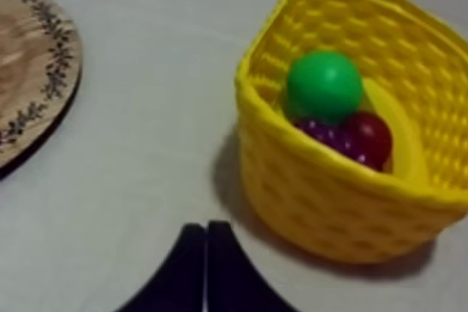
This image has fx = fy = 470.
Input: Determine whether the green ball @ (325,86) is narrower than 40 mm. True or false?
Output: False
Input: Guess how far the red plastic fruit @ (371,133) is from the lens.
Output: ~333 mm
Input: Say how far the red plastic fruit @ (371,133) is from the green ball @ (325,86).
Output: ~49 mm
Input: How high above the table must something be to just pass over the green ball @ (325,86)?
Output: ~73 mm
